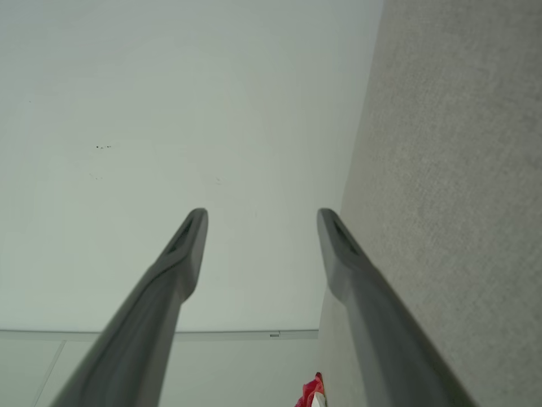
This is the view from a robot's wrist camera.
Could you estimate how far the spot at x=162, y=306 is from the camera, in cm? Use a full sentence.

The distance between the lens and the spot at x=162, y=306 is 7 centimeters.

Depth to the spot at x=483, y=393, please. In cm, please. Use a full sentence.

The estimated depth of the spot at x=483, y=393 from the camera is 17 centimeters.

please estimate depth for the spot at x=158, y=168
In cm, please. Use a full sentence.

Relative to the camera, the spot at x=158, y=168 sits at a depth of 64 centimeters.

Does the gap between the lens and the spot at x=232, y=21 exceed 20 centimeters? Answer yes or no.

Yes.

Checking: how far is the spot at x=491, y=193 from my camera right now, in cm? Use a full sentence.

The estimated depth of the spot at x=491, y=193 from the camera is 16 centimeters.

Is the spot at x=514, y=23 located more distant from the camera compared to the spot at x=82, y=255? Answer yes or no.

No.

